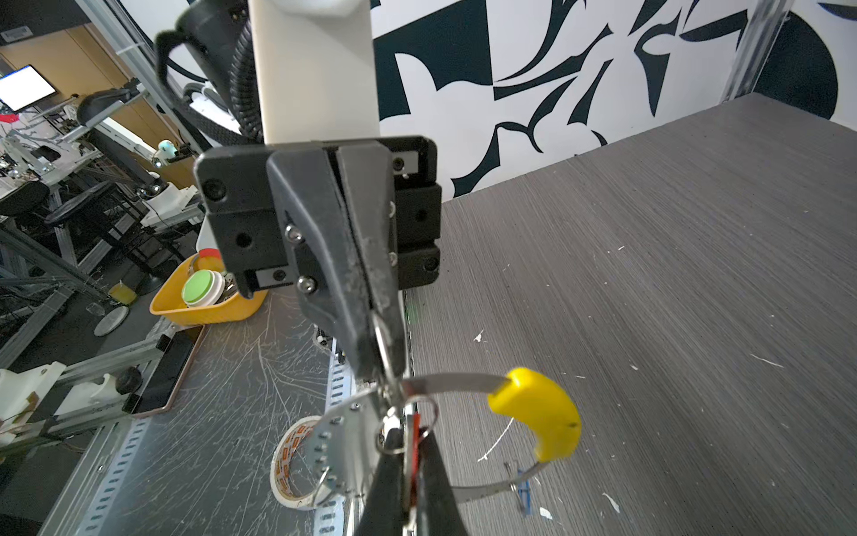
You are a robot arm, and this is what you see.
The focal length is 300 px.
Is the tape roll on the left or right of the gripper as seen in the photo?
Left
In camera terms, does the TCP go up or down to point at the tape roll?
Down
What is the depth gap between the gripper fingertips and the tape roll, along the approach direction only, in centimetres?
Approximately 15.9 centimeters
